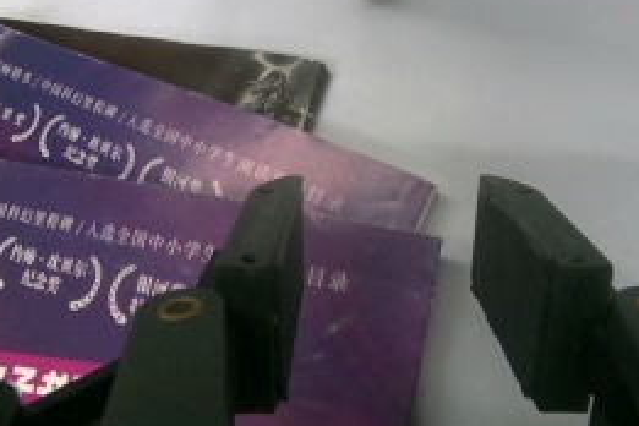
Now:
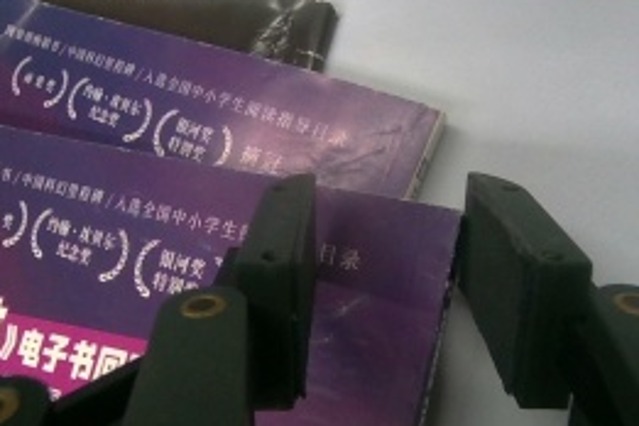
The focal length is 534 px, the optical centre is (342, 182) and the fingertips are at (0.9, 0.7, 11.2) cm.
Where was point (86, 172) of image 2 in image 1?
[55, 199]
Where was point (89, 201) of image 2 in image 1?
[57, 229]
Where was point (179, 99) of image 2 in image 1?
[166, 147]
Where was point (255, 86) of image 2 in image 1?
[247, 142]
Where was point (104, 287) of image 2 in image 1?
[75, 316]
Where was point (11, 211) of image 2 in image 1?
out of view
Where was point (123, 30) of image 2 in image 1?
[105, 69]
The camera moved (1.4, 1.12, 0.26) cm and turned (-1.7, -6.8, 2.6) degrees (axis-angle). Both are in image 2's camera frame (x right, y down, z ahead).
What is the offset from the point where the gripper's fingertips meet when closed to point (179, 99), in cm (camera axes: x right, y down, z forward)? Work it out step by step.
Same point in image 1: (166, 147)
Lens distortion: small
Corrected for the turn = (166, 147) rotated by (1.7, 6.8, -2.6) degrees = (232, 139)
Parallax in x = 232 - 179 = 53 px
Pixels from centre = 232 - 342 = -110 px
Depth = (focal length * move right - pixels from centre * move ahead) / parallax = (534 * 1.4 - (-110) * 0.26) / 53 = (747.6 - (-28.6)) / 53 = 776.2 / 53 = 14.6 cm
Right of the camera = (x - centre x) * depth / focal length = (179 - 342) * 14.6 / 534 = -4.5 cm
Down from the camera = (y - centre y) * depth / focal length = (99 - 182) * 14.6 / 534 = -2.3 cm
Offset = (right, down, depth) - fingertips = (-4.5, -2.3, 14.6) - (0.9, 0.7, 11.2) = (-5.4, -3.0, 3.4) cm
Between the fingers? no
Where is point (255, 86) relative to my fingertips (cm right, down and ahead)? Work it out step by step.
Same point in image 1: (247, 142)
Lens distortion: small
Corrected for the turn = (247, 142) rotated by (1.7, 6.8, -2.6) degrees = (309, 130)
Parallax in x = 309 - 255 = 54 px
Pixels from centre = 309 - 342 = -33 px
Depth = (focal length * move right - pixels from centre * move ahead) / parallax = (534 * 1.4 - (-33) * 0.26) / 54 = (747.6 - (-8.58)) / 54 = 756.18 / 54 = 14.0 cm
Right of the camera = (x - centre x) * depth / focal length = (255 - 342) * 14.0 / 534 = -2.3 cm
Down from the camera = (y - centre y) * depth / focal length = (86 - 182) * 14.0 / 534 = -2.5 cm
Offset = (right, down, depth) - fingertips = (-2.3, -2.5, 14.0) - (0.9, 0.7, 11.2) = (-3.2, -3.2, 2.8) cm
Between the fingers? no
